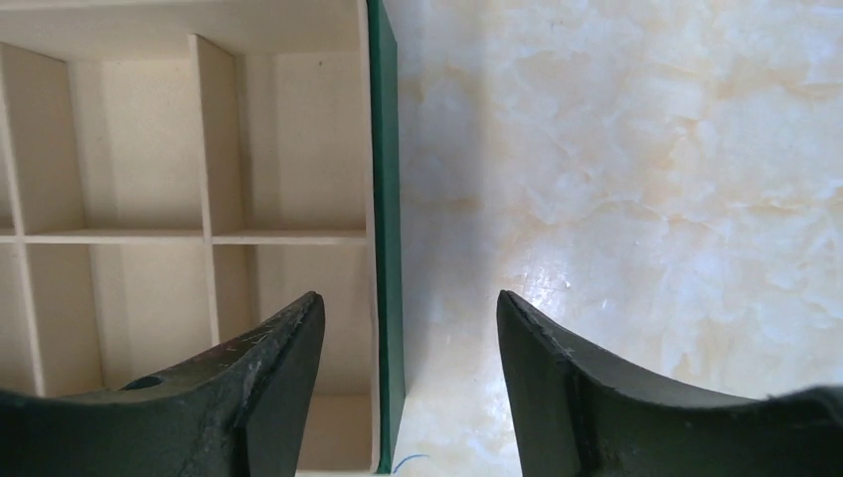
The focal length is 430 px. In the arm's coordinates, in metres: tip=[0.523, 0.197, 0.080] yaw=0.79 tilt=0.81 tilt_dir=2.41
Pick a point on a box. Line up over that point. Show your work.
Box: at (200, 111)
Spot straight below the gripper: (418, 277)
Gap right in the picture ~ -0.082 m
Gap up in the picture ~ 0.070 m
Picture right, in the arm's axes = (cos(yaw), sin(yaw)) = (cos(0.79), sin(0.79)) = (0.704, 0.710)
Picture up, in the arm's axes = (-sin(yaw), cos(yaw)) = (-0.710, 0.704)
Move = gap right * picture right + gap up * picture up = -0.082 * (0.704, 0.710) + 0.070 * (-0.710, 0.704) = (-0.107, -0.009) m
New position = tip + move = (0.523, 0.197) + (-0.107, -0.009) = (0.416, 0.188) m
Distance to move = sqrt((-0.107)**2 + (-0.009)**2) = 0.107 m
Lined up before the move (within 0.02 m)? 0.107 >= 0.02, so no
